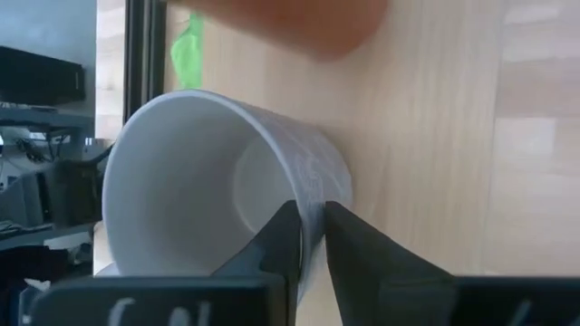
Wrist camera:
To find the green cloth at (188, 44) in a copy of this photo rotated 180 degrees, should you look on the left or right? right
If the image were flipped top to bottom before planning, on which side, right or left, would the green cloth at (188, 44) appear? left
